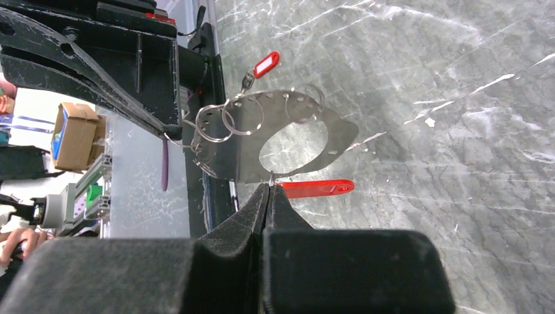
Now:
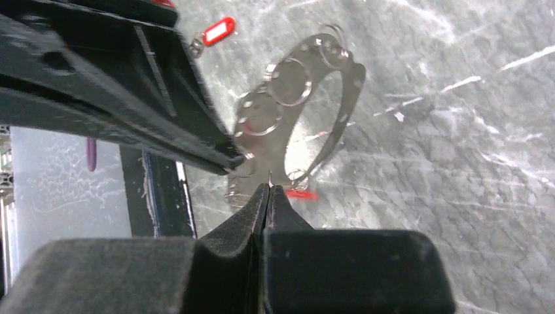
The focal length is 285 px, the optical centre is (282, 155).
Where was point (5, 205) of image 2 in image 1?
[103, 224]
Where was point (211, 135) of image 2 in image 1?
moved
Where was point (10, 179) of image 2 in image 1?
[108, 201]
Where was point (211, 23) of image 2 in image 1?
[261, 58]
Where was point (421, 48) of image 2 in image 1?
[448, 54]
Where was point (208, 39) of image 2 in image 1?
[257, 72]
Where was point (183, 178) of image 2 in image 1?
[234, 194]
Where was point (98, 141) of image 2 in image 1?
[170, 165]
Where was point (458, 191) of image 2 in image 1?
[499, 196]
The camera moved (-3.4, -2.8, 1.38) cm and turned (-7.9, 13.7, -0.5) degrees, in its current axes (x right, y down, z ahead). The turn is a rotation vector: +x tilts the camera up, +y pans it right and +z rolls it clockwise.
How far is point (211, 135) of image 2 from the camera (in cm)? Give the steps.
Match in image 1: it moved, so can't triangulate
Depth ~ 13.5 cm
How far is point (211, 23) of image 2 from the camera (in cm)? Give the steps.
Match in image 1: (261, 58)
Lens distortion: small
With the camera's turn undone = (261, 58) rotated by (7.9, -13.7, 0.5) degrees = (187, 5)
Shift in x = 187 - 211 = -24 px
Pixels from centre = 187 - 282 = -95 px
Depth = (focal length * move right - pixels from centre * move ahead) / shift = (285 * (-3.4) - (-95) * 1.38) / (-24) = (-969 - (-131.1)) / (-24) = -837.9 / (-24) = 34.9 cm
